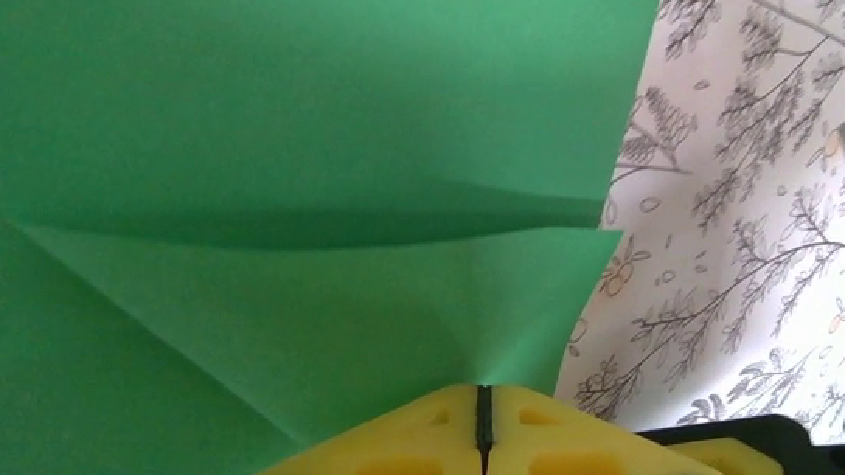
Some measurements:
Looking at this frame, should the TCP go left to align with the green sheet at <303, 76>?
[A] Yes
[B] No
Answer: [A] Yes
What move in the plane at right angles to the fingers makes the tool tip face the paper at <811, 14> head-on?
[A] left 8.1 centimetres and down 4.7 centimetres
[B] right 8.1 centimetres and down 4.7 centimetres
[C] left 8.1 centimetres and up 4.7 centimetres
[D] right 8.1 centimetres and up 4.7 centimetres
Answer: [D] right 8.1 centimetres and up 4.7 centimetres
how far away is the paper at <811, 14> from the camera in this shot
[A] 14.7 centimetres
[B] 10.1 centimetres
[C] 21.6 centimetres
Answer: [A] 14.7 centimetres
